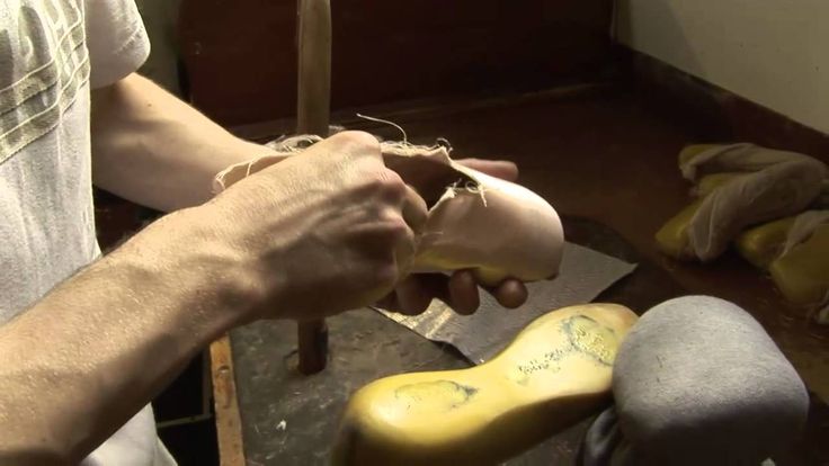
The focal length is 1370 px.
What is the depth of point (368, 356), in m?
1.142
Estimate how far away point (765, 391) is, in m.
0.858
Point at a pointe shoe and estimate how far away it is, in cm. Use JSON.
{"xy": [461, 214], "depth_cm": 86.6}
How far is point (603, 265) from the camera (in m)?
1.279
